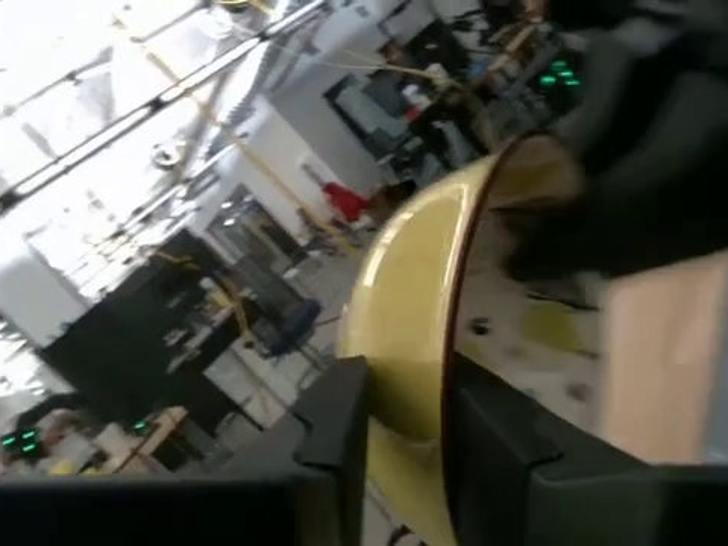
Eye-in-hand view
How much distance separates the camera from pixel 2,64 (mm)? about 2865 millimetres
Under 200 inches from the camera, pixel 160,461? yes
